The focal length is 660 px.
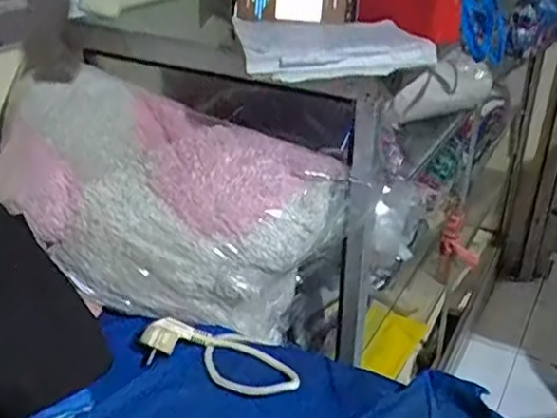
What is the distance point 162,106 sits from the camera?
2.717 ft

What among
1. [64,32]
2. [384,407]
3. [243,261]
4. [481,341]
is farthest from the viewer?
[481,341]

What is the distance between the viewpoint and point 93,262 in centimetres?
73.7

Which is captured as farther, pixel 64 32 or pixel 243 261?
pixel 64 32

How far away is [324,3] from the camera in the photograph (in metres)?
0.907

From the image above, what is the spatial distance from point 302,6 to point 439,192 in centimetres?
68.9

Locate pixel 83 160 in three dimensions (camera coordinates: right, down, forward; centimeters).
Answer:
(-21.7, -5.4, 74.7)

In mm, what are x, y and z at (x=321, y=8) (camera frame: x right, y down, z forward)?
(59, -275, 905)

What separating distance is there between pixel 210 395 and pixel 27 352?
183 mm

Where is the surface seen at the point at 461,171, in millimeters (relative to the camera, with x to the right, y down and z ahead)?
(475, -97, 1695)

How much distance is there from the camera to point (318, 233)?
721 mm

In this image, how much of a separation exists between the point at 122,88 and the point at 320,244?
0.310 m

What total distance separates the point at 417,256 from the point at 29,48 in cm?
107.8

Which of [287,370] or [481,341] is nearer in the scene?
[287,370]

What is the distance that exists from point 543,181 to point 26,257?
2059mm

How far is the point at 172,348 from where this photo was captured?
71.0 cm

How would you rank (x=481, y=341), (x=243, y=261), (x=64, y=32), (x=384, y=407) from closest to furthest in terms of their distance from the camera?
1. (x=384, y=407)
2. (x=243, y=261)
3. (x=64, y=32)
4. (x=481, y=341)

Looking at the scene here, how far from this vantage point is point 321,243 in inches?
29.15

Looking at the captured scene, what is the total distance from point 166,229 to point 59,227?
0.123m

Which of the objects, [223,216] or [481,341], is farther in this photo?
[481,341]

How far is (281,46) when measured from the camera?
0.697 meters

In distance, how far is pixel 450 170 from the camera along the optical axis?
159.2cm

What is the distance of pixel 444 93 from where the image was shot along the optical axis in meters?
1.362
